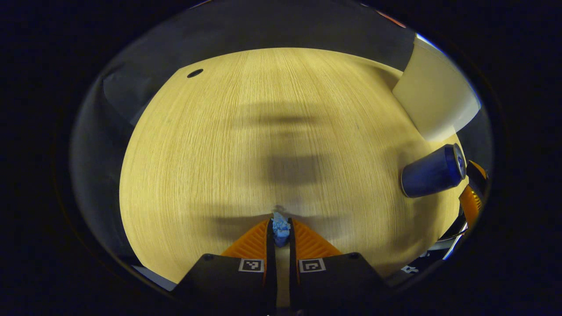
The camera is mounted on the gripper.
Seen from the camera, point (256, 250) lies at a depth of 78 mm.
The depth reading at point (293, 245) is 84 mm.
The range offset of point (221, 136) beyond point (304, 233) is 95 mm.
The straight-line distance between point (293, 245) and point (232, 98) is 266 mm.
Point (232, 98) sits 230 mm from the camera.
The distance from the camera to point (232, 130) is 200 mm.
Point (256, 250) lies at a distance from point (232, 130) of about 181 mm.
